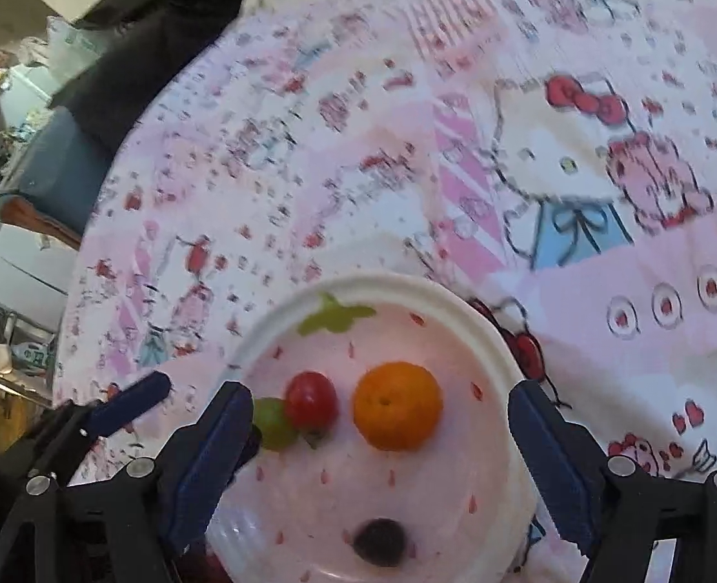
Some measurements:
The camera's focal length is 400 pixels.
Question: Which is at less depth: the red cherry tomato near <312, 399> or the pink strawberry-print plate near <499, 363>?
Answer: pink strawberry-print plate

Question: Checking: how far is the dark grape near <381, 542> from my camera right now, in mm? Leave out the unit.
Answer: 157

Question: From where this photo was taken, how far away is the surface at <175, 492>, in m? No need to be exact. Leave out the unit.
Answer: 0.07

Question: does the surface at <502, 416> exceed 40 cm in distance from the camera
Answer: nope

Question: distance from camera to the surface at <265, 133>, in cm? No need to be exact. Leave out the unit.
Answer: 36

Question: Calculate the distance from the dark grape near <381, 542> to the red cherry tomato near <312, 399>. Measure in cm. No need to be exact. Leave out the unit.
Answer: 8

